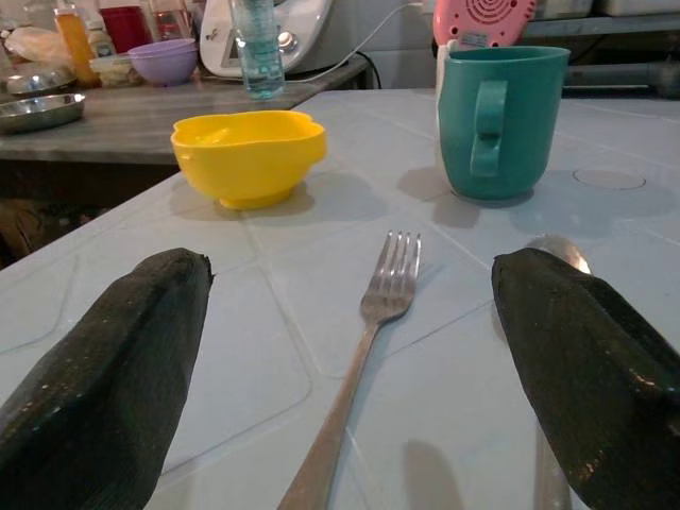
Width across the yellow bowl, please. In inches, please. A rough figure will do. Leave out the unit. -> 4
Please tell me the depth of the yellow bowl as seen from the camera. In inches, please. A rough figure will do. Leave out the unit. -> 11
Depth reading at the spoon located at (x=550, y=482)? In inches, please. A rough figure will do. Leave out the unit. -> 5
Tell me the distance from the viewpoint to the fork. In inches, please. A rough figure will do. Leave out the unit. -> 8
